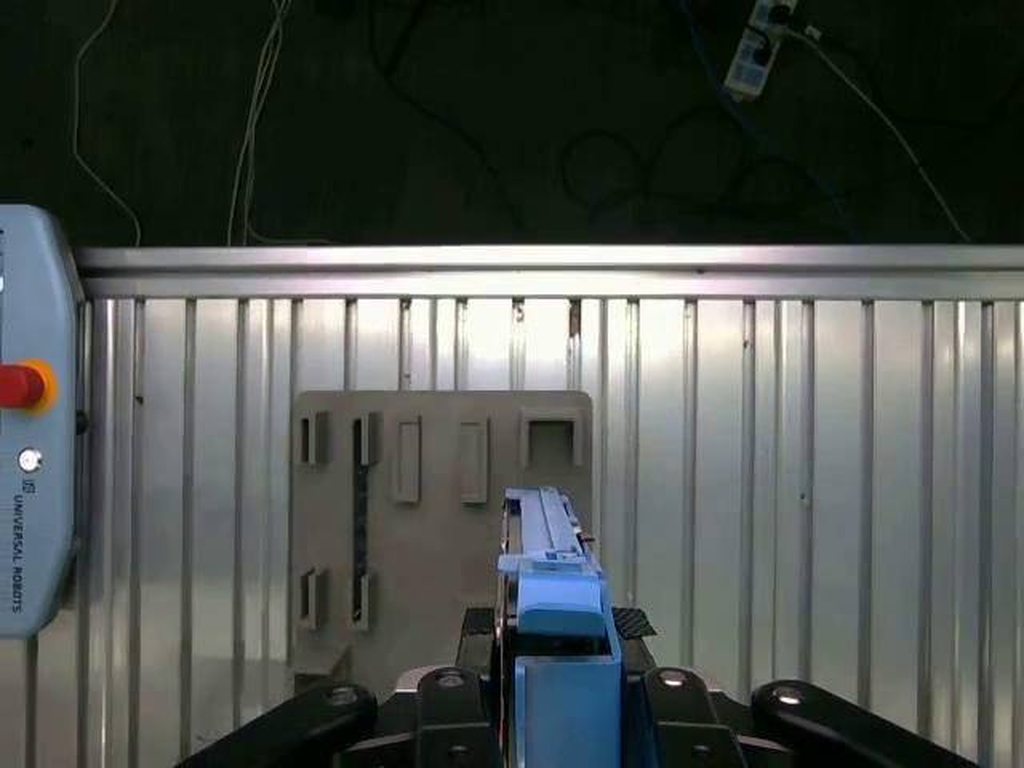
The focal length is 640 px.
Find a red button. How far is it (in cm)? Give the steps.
Position in the image: (26, 391)
Opposite edges: (22, 365), (22, 408)
Size in pixels = 408 - 365 = 43 px
Actual size ~ 2.8 cm
Distance from the camera = focal length * actual size / size in pixels = 640 * 2.8 / 43 = 41.7 cm
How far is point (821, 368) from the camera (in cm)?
43.6
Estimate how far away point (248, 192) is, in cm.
133.9
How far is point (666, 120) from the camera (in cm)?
127.1
